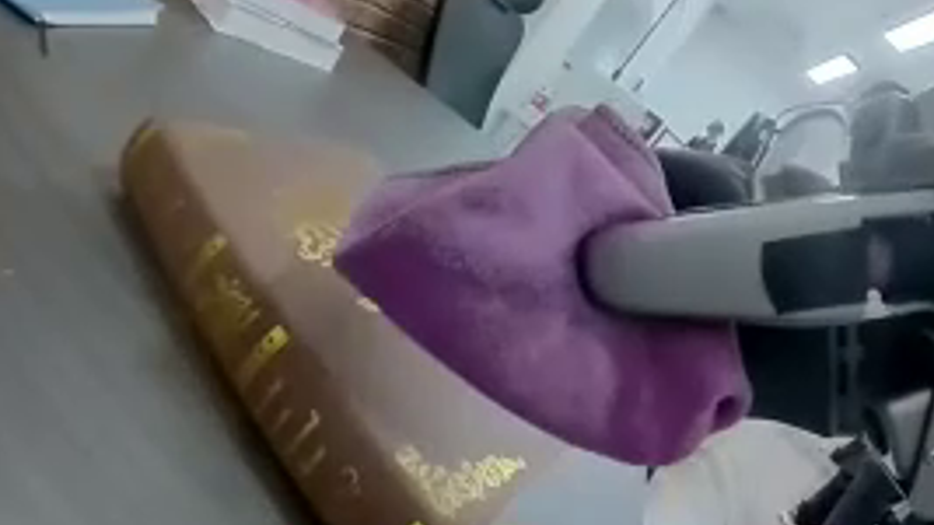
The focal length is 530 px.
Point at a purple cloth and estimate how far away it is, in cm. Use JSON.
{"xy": [467, 257], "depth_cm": 13.9}
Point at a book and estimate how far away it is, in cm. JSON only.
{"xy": [379, 439], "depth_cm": 15.7}
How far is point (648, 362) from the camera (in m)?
0.147
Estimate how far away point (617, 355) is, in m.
0.148
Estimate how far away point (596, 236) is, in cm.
14.9
